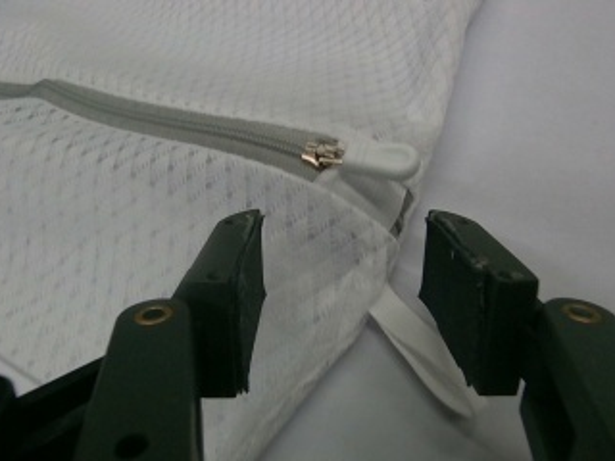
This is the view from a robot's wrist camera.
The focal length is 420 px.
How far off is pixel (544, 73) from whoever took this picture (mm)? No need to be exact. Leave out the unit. 151
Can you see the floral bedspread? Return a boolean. False
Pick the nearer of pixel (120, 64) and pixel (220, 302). pixel (220, 302)
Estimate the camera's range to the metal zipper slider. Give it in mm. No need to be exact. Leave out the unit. 133
